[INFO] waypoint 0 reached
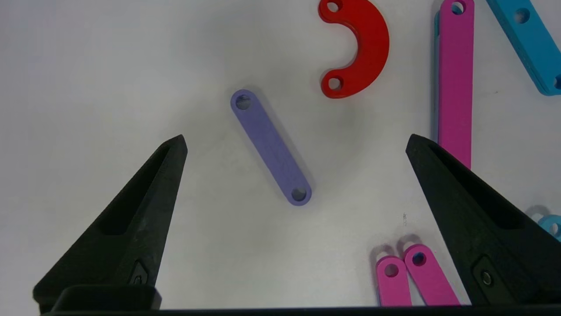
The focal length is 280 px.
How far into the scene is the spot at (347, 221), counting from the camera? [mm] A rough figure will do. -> 196 millimetres
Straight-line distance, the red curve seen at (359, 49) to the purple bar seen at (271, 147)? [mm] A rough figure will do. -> 88 millimetres
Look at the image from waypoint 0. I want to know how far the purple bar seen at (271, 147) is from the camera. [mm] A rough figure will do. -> 188 millimetres
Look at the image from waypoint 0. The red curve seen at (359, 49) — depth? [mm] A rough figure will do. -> 188 millimetres
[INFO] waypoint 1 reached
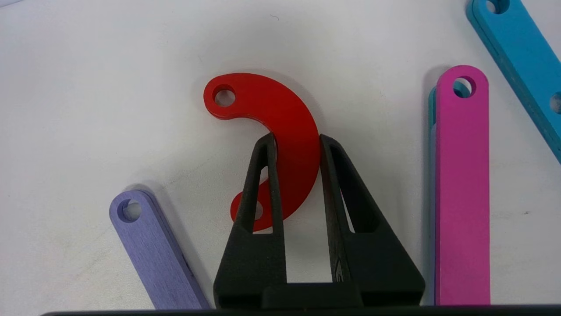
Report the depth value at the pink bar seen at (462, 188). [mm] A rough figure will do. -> 114 millimetres
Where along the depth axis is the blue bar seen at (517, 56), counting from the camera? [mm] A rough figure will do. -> 120 millimetres
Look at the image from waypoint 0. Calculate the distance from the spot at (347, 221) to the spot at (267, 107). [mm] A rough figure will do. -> 96 millimetres
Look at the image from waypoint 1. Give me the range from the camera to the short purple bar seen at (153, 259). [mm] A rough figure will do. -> 119 millimetres
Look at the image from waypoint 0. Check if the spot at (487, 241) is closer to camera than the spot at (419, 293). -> yes
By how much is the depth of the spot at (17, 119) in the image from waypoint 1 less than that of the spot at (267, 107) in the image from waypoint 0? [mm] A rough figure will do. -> 62 millimetres
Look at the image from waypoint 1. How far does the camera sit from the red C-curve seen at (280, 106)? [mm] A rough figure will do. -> 117 millimetres
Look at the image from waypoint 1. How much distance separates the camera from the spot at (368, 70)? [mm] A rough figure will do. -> 128 millimetres
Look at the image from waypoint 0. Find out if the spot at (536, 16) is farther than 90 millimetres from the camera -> yes
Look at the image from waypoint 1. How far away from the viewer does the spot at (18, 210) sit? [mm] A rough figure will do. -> 129 millimetres
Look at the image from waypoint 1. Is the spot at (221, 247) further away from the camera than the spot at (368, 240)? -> yes
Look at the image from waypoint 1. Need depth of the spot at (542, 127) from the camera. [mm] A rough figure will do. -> 122 millimetres
